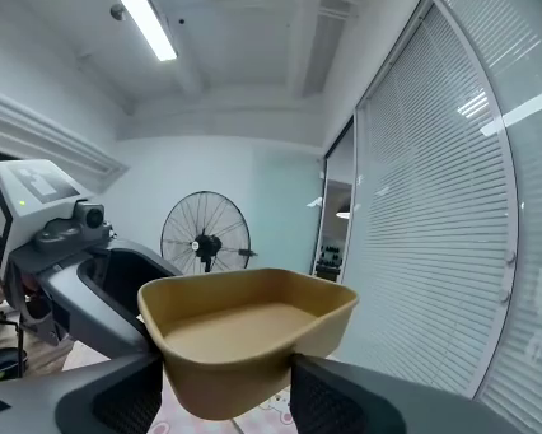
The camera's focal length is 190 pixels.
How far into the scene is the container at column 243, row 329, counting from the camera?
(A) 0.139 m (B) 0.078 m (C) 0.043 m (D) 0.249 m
(A) 0.139 m
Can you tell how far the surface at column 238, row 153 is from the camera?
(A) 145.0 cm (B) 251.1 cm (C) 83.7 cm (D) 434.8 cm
(B) 251.1 cm
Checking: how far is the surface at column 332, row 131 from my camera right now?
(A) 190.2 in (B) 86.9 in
(B) 86.9 in
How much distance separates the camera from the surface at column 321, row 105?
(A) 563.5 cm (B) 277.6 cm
(B) 277.6 cm
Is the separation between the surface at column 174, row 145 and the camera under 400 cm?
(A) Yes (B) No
(A) Yes
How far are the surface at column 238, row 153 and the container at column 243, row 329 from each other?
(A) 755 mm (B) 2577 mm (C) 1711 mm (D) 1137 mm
(B) 2577 mm
